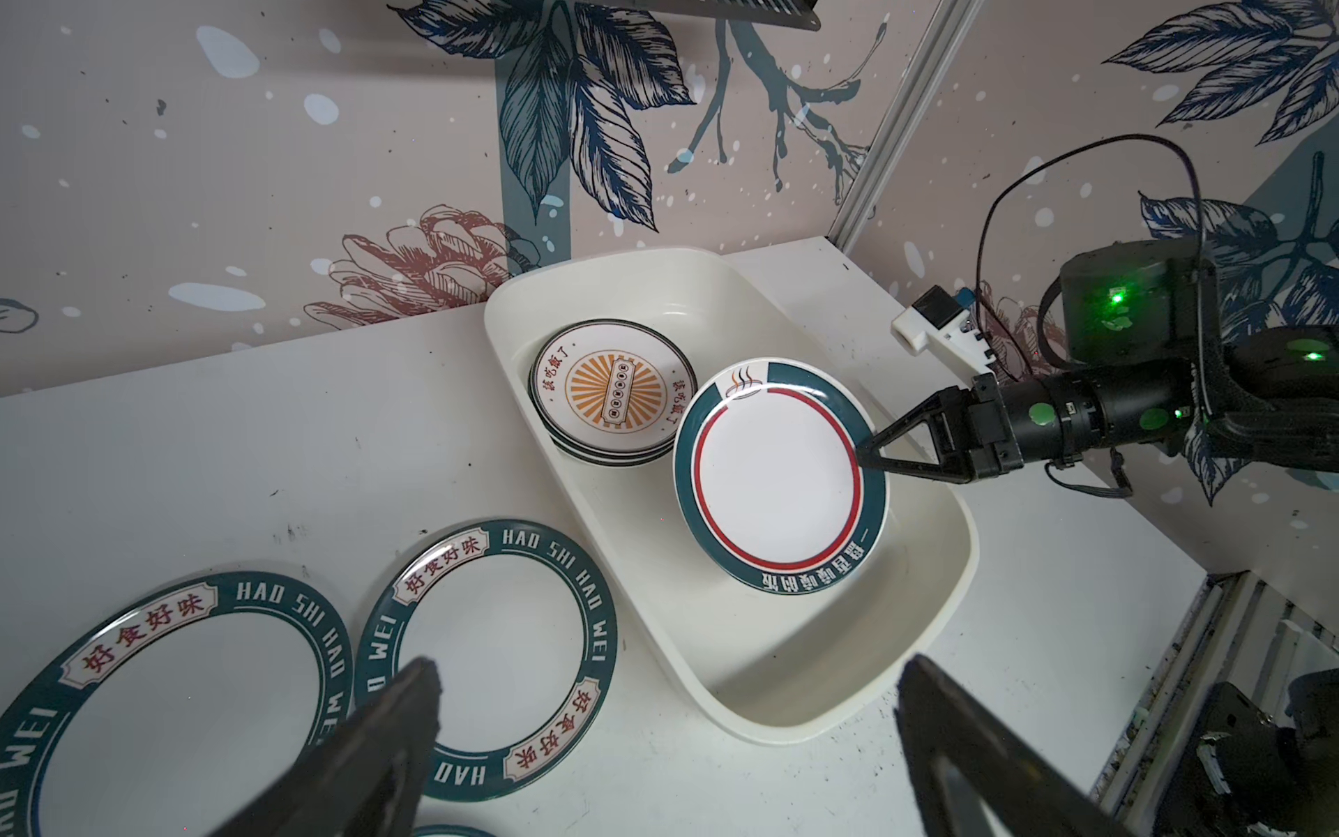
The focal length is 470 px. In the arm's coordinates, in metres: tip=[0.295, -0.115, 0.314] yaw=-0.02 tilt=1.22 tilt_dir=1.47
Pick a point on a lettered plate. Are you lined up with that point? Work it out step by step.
Lettered plate: at (508, 637)
Going straight down, the gripper lands at: (573, 820)
Error right in the picture ≈ -0.062 m
Error up in the picture ≈ 0.103 m
Picture right, in the arm's axes = (cos(yaw), sin(yaw)) = (cos(-0.02), sin(-0.02)) = (1.000, -0.020)
Picture up, in the arm's axes = (-sin(yaw), cos(yaw)) = (0.020, 1.000)
Move = error right × picture right + error up × picture up = -0.062 × (1.000, -0.020) + 0.103 × (0.020, 1.000) = (-0.060, 0.104) m
Target = tip + move = (0.295, -0.115) + (-0.060, 0.104) = (0.235, -0.011) m
Length of the move = √((-0.060)² + 0.104²) = 0.120 m
Lined up (within 0.02 m)? 0.120 ≥ 0.02, so no
